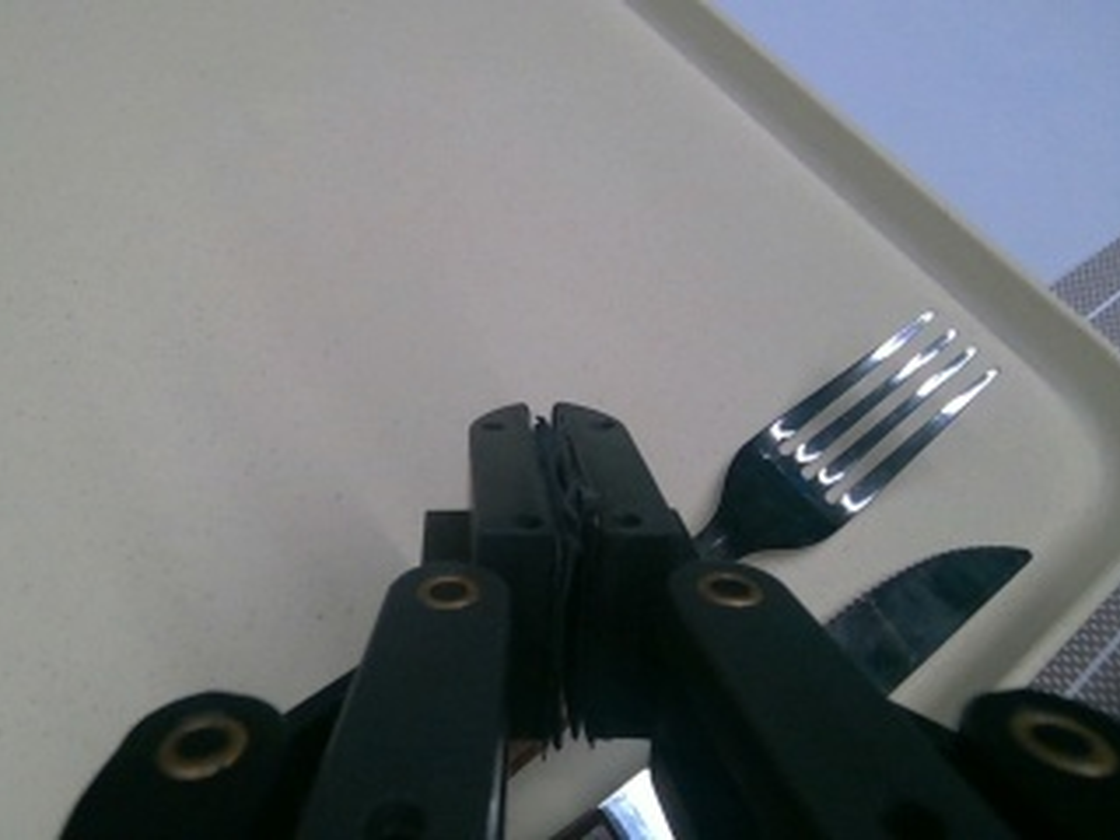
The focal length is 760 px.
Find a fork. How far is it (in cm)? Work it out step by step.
Location: (789, 505)
Endpoints: (800, 403), (875, 496)
Size in pixels = sqrt((875 - 800)**2 + (496 - 403)**2) = 119 px
True size ~ 2.4 cm
Distance from the camera = focal length * true size / size in pixels = 760 * 2.4 / 119 = 15.3 cm
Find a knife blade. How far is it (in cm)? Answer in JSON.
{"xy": [890, 628], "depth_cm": 13.9}
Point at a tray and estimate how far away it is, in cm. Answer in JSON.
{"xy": [169, 253], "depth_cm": 15.9}
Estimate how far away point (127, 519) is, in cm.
13.0
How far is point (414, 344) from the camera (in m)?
0.157
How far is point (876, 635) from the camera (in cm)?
13.7
